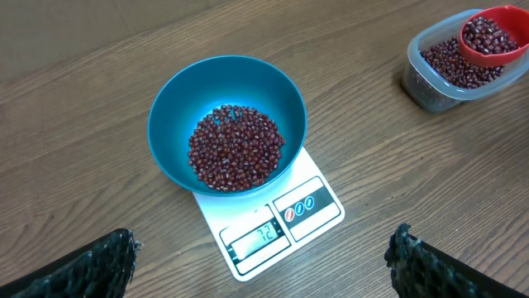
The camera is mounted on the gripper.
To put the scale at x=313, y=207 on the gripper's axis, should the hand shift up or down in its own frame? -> Go down.
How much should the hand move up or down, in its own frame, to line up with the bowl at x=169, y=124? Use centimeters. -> The gripper should go 3.9 cm down.
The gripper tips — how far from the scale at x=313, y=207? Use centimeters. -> Looks like 24.3 cm.
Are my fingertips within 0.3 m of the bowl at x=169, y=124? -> Yes.
